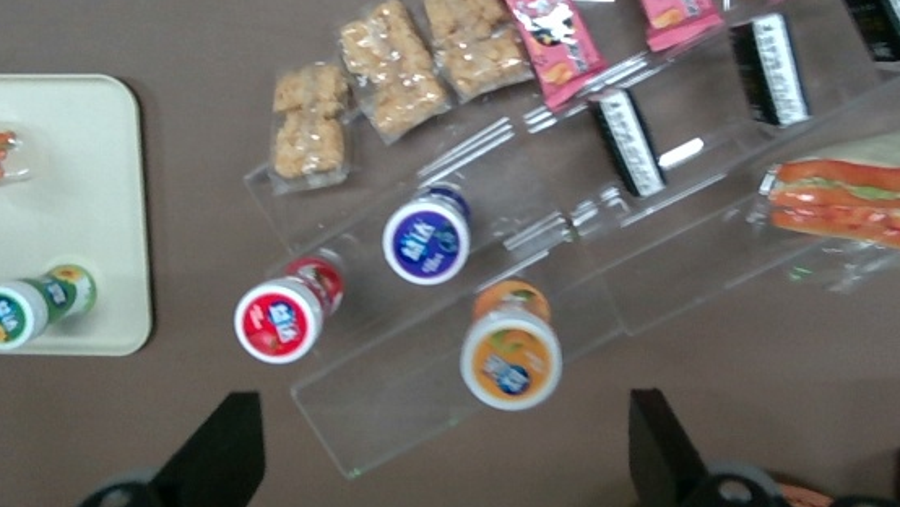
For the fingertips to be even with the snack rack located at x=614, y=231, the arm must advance 0.414 metres.
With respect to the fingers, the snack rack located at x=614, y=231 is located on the right.
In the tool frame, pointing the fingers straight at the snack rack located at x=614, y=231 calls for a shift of 0.120 metres to the right and 0.046 metres down.
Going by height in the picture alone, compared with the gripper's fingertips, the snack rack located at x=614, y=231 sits higher.
